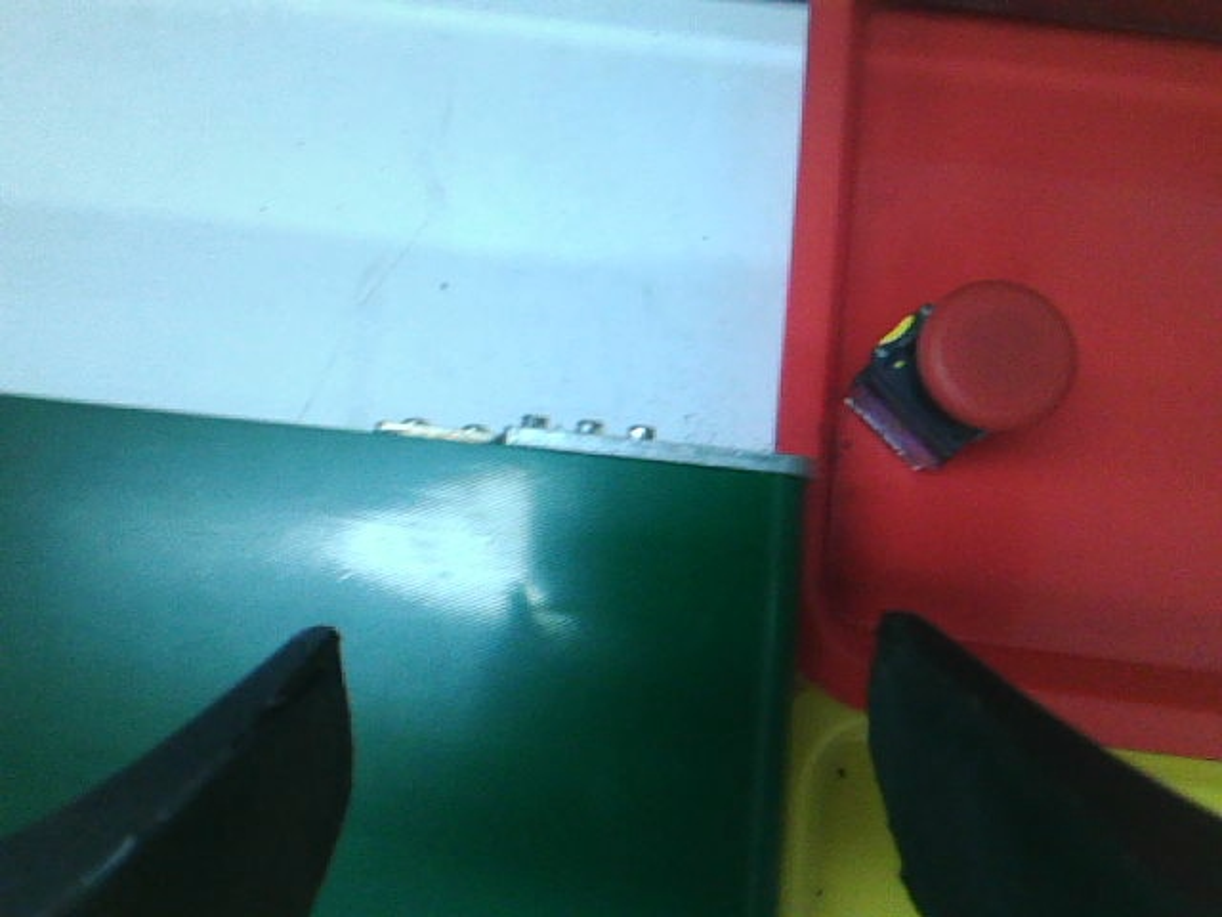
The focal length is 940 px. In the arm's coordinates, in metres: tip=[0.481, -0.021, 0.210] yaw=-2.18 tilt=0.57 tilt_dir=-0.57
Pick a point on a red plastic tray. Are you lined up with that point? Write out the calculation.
Red plastic tray: at (1045, 157)
Going straight down, the gripper lands at: (641, 668)
Error right in the image ~ 0.139 m
Error up in the image ~ 0.161 m
Image right, in the arm's axes = (cos(yaw), sin(yaw)) = (cos(-2.18), sin(-2.18)) = (-0.572, -0.820)
Image up, in the arm's axes = (-sin(yaw), cos(yaw)) = (0.820, -0.572)
Move = error right * image right + error up * image up = 0.139 * (-0.572, -0.820) + 0.161 * (0.820, -0.572) = (0.053, -0.206) m
New position = tip + move = (0.481, -0.021) + (0.053, -0.206) = (0.534, -0.227) m
Distance to move = sqrt(0.053**2 + (-0.206)**2) = 0.213 m
Lined up (within 0.02 m)? 0.213 >= 0.02, so no
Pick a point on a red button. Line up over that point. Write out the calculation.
Red button: at (995, 348)
Going straight down, the gripper lands at: (641, 668)
Error right in the image ~ 0.089 m
Error up in the image ~ 0.075 m
Image right, in the arm's axes = (cos(yaw), sin(yaw)) = (cos(-2.18), sin(-2.18)) = (-0.572, -0.820)
Image up, in the arm's axes = (-sin(yaw), cos(yaw)) = (0.820, -0.572)
Move = error right * image right + error up * image up = 0.089 * (-0.572, -0.820) + 0.075 * (0.820, -0.572) = (0.011, -0.116) m
New position = tip + move = (0.481, -0.021) + (0.011, -0.116) = (0.492, -0.137) m
Distance to move = sqrt(0.011**2 + (-0.116)**2) = 0.117 m
Lined up to begin with (within 0.02 m)? 0.117 >= 0.02, so no
